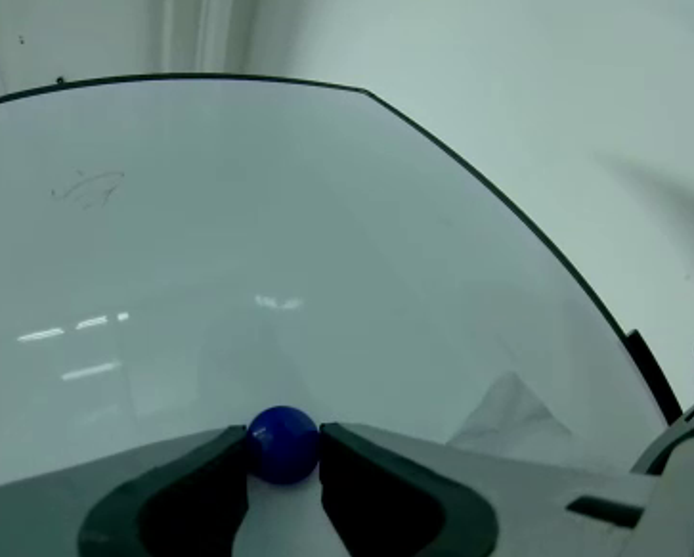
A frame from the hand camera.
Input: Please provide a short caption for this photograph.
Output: A gripper holds a glossy blue ball in front of a pale, curved-edged panel.
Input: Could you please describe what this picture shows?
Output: The picture shows two dark gripper fingers holding a shiny blue ball, with a smooth, pale surface bordered by a dark curved edge beyond them and white walls in the background.
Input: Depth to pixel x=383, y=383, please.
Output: 14.0 cm
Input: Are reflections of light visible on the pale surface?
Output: Yes, bright reflections are visible on the pale surface.
